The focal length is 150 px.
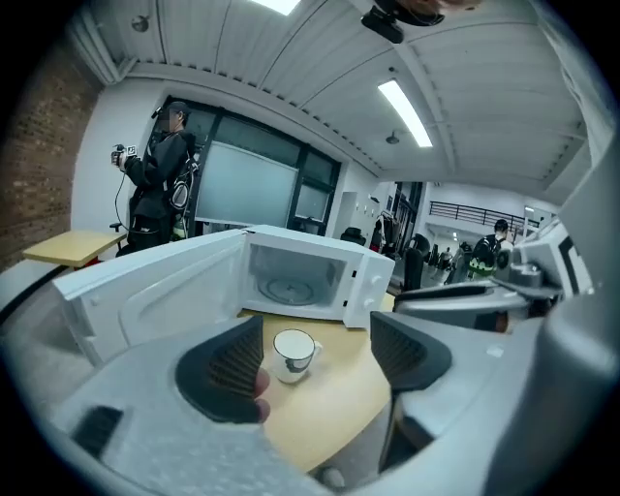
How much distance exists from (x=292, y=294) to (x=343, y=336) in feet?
0.705

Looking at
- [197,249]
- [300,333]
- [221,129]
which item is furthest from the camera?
[221,129]

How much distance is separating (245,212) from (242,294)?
7.171ft

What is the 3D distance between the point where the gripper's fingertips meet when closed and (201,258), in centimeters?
16.6

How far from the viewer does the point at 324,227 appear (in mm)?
3131

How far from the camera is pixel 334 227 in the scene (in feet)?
9.642

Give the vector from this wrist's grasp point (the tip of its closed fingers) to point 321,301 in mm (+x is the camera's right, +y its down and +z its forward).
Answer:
(24, 136, 379)

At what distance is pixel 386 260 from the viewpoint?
39.4cm

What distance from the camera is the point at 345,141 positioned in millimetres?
2511

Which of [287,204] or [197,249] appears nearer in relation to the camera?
[197,249]

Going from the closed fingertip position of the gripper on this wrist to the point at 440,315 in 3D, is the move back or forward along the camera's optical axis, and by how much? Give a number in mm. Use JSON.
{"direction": "back", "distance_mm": 20}

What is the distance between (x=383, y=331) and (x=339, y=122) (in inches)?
115.21

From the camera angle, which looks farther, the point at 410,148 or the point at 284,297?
the point at 410,148

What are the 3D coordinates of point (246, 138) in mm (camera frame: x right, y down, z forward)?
(-1066, -1784, 1943)

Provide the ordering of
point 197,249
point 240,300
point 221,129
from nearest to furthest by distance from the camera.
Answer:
point 197,249 < point 240,300 < point 221,129

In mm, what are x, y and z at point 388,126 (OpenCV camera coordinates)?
(1191, -1877, 1727)

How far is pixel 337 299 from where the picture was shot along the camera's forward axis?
434mm

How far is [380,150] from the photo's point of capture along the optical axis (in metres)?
2.503

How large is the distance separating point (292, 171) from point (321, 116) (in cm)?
108.8

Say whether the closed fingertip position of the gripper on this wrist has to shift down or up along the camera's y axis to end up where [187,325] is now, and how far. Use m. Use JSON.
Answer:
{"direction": "down", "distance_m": 0.051}

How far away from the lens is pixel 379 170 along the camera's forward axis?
326.2 cm

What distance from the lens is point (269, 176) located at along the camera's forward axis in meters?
2.305

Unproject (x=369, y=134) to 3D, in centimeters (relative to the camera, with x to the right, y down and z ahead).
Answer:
(100.7, -198.4, 208.9)

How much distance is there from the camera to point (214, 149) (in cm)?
171.4

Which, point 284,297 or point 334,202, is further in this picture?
point 334,202

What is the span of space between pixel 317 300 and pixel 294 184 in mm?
2513

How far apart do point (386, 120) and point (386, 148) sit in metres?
0.822
